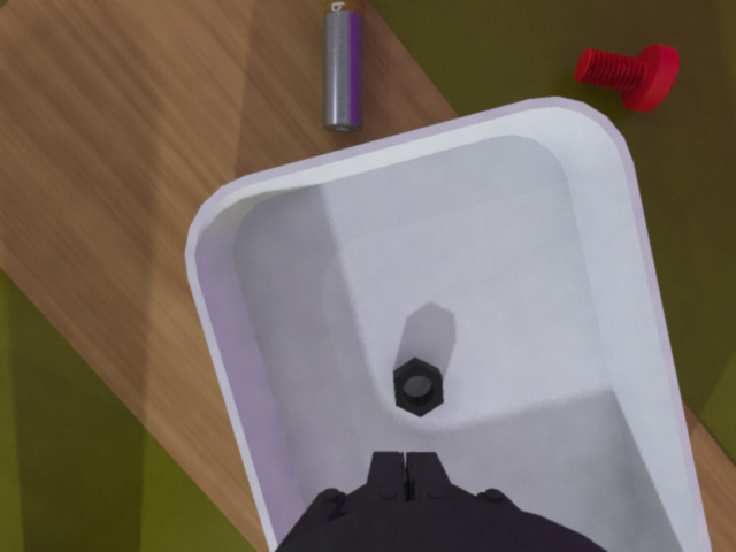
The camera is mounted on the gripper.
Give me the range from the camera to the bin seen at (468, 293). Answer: Around 25.1 centimeters.
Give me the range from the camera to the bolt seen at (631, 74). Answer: Around 22.3 centimeters.
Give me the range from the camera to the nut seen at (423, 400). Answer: Around 24.9 centimeters.
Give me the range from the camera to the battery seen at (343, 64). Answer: Around 22.3 centimeters.
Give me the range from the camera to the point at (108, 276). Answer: Around 25.5 centimeters.
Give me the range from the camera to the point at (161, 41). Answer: Around 24.2 centimeters.
